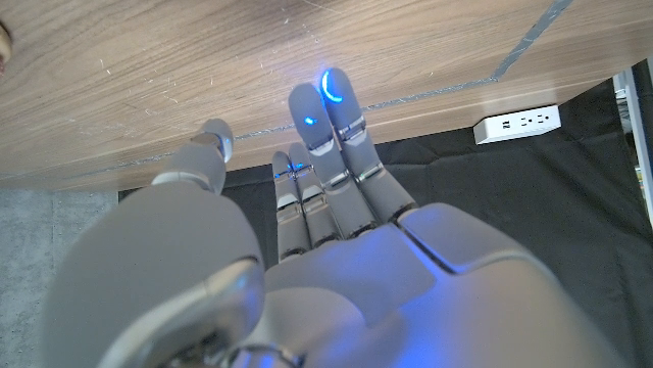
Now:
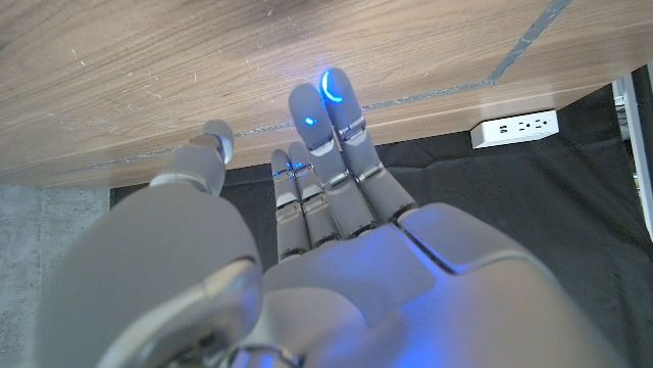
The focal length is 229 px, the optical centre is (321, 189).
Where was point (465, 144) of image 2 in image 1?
[469, 140]
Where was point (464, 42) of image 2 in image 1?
[468, 43]
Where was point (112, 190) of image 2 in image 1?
[121, 192]
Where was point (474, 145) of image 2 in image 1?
[478, 141]
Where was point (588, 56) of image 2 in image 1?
[588, 53]
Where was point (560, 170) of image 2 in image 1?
[563, 164]
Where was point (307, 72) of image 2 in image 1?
[317, 74]
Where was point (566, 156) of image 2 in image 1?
[568, 150]
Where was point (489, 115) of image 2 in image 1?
[492, 111]
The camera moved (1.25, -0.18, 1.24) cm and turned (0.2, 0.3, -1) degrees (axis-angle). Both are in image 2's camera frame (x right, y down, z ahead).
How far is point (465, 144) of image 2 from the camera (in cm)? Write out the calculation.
In image 1: (469, 140)
Lens distortion: small
With the camera's turn undone = (469, 140) rotated by (-0.2, -0.3, 1) degrees = (468, 144)
Parallax in x = 468 - 465 = 3 px, too small to triangulate
Depth by eye ≈ 57.1 cm
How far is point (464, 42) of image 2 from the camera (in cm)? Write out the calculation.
In image 1: (468, 43)
Lens distortion: small, but non-square pixels can throw off triangulation
Depth by eye ≈ 24.2 cm
